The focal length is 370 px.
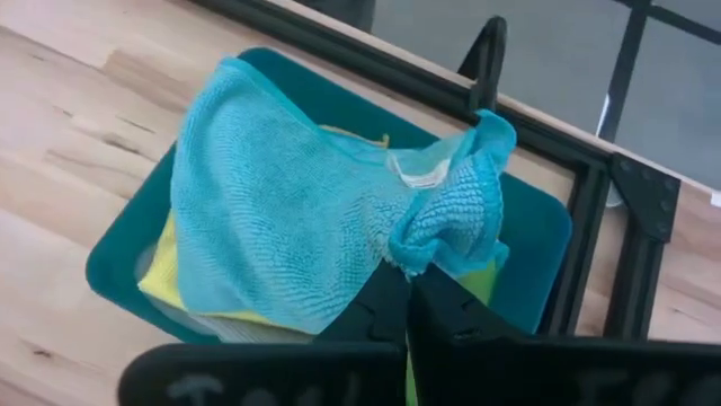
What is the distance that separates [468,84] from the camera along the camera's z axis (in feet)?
1.065

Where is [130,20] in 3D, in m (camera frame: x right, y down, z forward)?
(-0.206, -0.163, 0.320)

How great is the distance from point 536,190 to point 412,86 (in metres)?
0.141

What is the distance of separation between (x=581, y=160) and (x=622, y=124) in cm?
136.0

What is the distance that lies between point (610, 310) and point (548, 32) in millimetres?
1505

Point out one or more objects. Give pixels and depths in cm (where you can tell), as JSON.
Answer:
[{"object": "teal bin", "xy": [540, 241], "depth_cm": 25.1}, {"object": "blue towel", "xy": [295, 223]}]

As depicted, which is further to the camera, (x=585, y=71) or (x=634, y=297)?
(x=585, y=71)

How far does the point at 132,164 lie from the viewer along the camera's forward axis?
28.9 centimetres

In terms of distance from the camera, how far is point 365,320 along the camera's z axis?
0.065 m

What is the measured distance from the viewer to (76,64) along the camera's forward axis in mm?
305

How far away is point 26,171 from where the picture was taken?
27.9 cm

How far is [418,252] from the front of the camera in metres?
0.099

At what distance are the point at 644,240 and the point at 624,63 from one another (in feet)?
5.066

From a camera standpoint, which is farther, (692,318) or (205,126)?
(692,318)

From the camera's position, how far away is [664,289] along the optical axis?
0.307 m

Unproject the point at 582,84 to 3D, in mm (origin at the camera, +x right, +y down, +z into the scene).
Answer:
(859, -470, 1408)

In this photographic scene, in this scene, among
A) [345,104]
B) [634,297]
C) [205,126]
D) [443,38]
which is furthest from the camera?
[443,38]

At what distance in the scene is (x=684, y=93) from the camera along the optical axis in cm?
144.4
